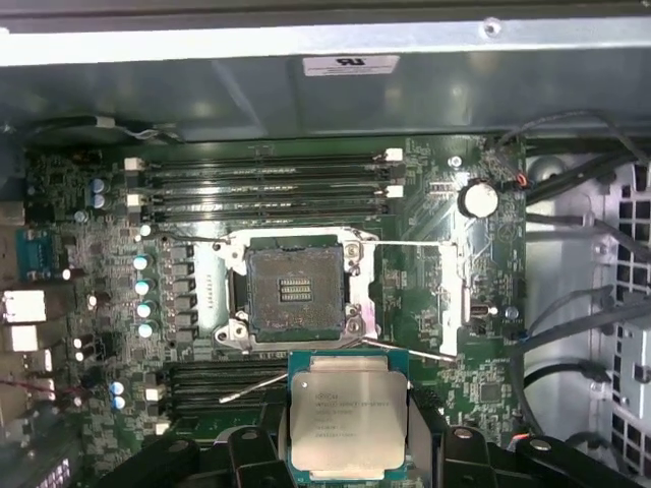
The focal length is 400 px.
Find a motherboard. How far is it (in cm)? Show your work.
Position in the image: (184, 264)
Opposite edges: (8, 320), (523, 295)
Span in pixels = √((523 − 8)² + (320 − 295)²) = 516 px
True span ≈ 30.2 cm
Depth = focal length × true span ÷ span in pixels = 400 × 30.2 ÷ 516 = 23.4 cm
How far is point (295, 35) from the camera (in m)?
0.10
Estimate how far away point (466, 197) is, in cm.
24.3
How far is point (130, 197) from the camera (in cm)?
22.8
